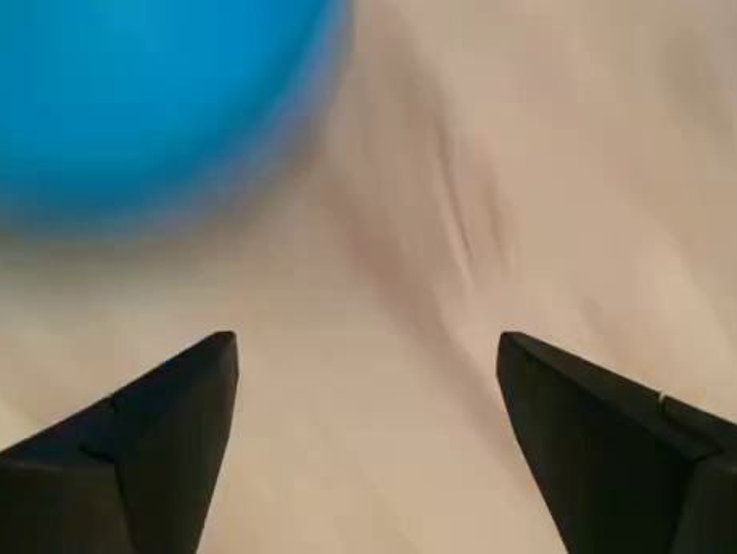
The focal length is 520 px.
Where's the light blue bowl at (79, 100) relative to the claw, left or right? That's left.
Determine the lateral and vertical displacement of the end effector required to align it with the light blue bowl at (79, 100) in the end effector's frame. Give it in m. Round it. You'd move 0.09 meters left and 0.05 meters up.
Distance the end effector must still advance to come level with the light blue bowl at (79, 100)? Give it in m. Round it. Roughly 0.08 meters.
